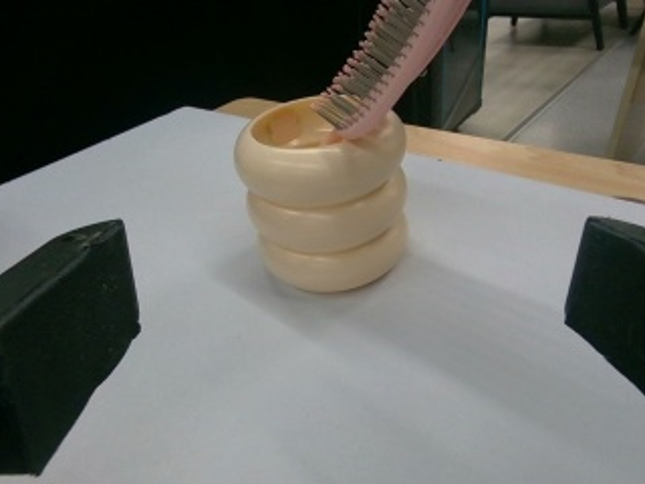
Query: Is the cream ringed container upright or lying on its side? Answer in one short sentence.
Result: It is standing upright.
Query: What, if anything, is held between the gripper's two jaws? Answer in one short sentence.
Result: The gripper isn't holding anything.
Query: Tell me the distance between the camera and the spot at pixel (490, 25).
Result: Around 357.3 centimetres.
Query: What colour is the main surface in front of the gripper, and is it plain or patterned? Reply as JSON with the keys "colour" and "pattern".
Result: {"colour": "white", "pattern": "plain"}
